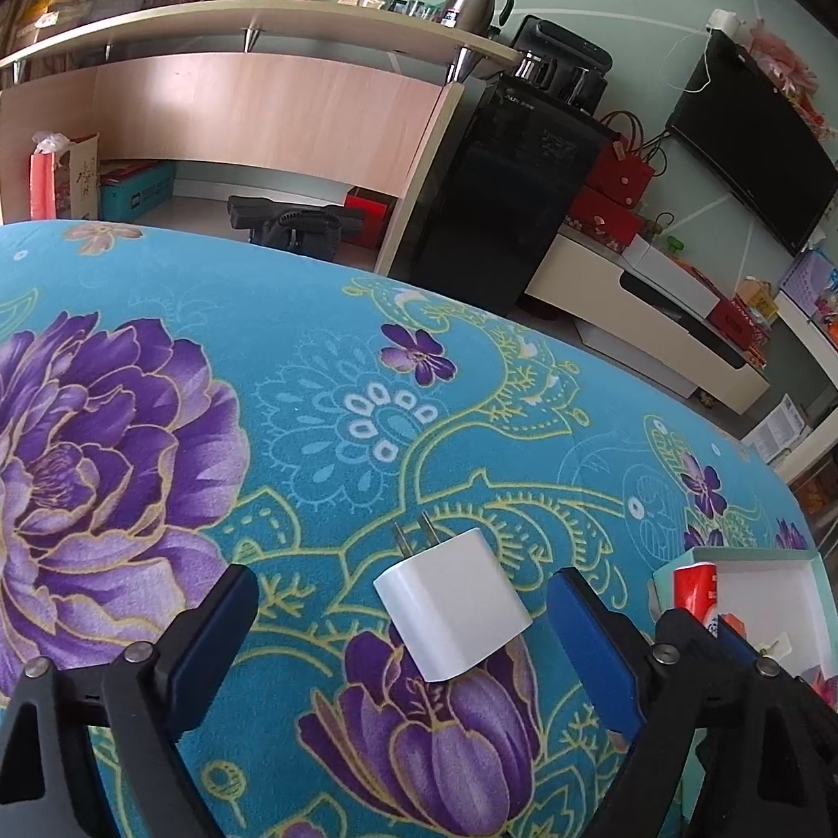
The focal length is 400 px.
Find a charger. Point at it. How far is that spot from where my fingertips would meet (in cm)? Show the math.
Where the fingertips would meet: at (399, 561), depth: about 13.1 cm
Charger: at (453, 605), depth: about 12.2 cm
Ahead = object depth - fingertip depth = 12.2 - 13.1 = -0.9 cm
Right of the fingertips: about 1.7 cm
Down from the fingertips: about 1.3 cm
Total distance = sqrt(ahead^2 + right^2 + down^2) = sqrt((-0.9)^2 + 1.7^2 + 1.3^2) = 2.3 cm
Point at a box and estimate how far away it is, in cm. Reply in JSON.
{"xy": [132, 188], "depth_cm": 87.6}
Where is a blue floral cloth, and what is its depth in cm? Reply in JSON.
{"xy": [103, 416], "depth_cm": 13.9}
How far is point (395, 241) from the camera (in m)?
0.763
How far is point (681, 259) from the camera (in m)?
1.227
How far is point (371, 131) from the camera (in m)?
0.877
